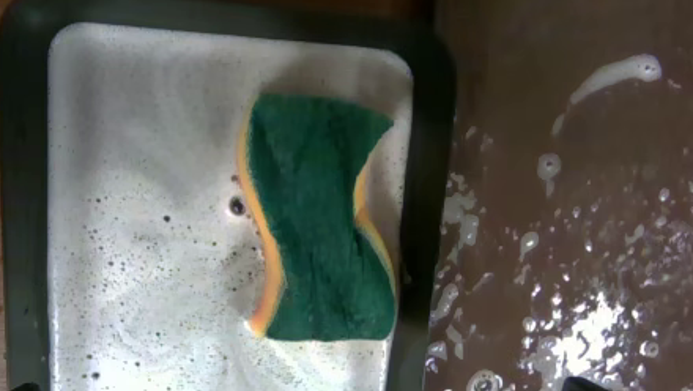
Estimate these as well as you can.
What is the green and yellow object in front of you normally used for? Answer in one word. Cleaning
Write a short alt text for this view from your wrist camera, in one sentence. A green and yellow sponge sits in a dark-rimmed tray of soapy water beside a wet brown surface.
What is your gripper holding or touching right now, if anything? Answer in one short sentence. Your gripper does not appear to be holding anything.
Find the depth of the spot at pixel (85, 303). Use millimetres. 241
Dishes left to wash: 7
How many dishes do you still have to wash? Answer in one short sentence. There are 7 dishes left to wash.
